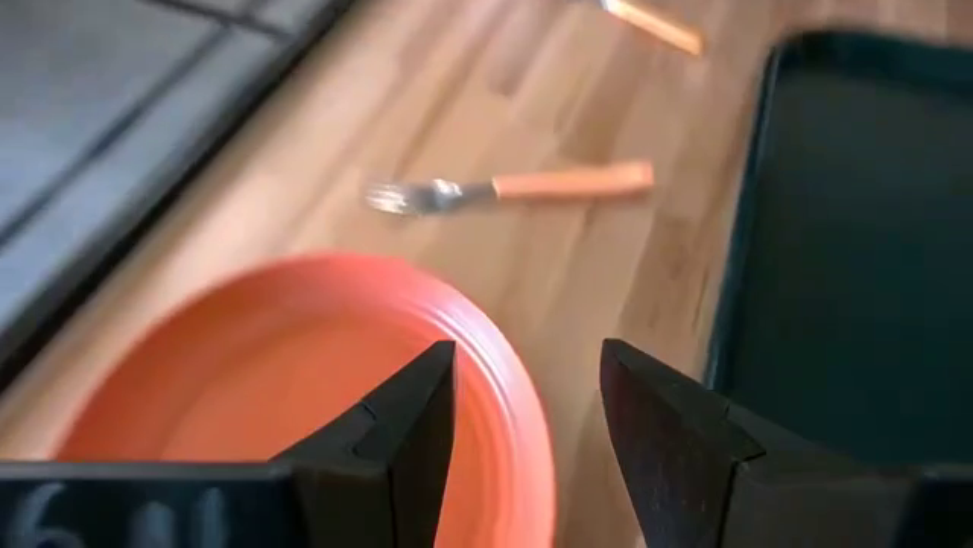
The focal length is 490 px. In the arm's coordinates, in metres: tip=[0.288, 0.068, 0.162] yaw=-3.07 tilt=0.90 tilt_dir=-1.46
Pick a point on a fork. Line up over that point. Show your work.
Fork: pixel (619, 180)
Where the gripper would land: (526, 482)
Gap right in the image ~ 0.071 m
Gap up in the image ~ 0.197 m
Image right, in the arm's axes = (cos(yaw), sin(yaw)) = (cos(-3.07), sin(-3.07)) = (-0.997, -0.072)
Image up, in the arm's axes = (-sin(yaw), cos(yaw)) = (0.072, -0.997)
Move = gap right * image right + gap up * image up = 0.071 * (-0.997, -0.072) + 0.197 * (0.072, -0.997) = (-0.057, -0.202) m
New position = tip + move = (0.288, 0.068) + (-0.057, -0.202) = (0.231, -0.134) m
Length of the move = sqrt((-0.057)**2 + (-0.202)**2) = 0.210 m
Already lined up (within 0.02 m)? 0.210 >= 0.02, so no
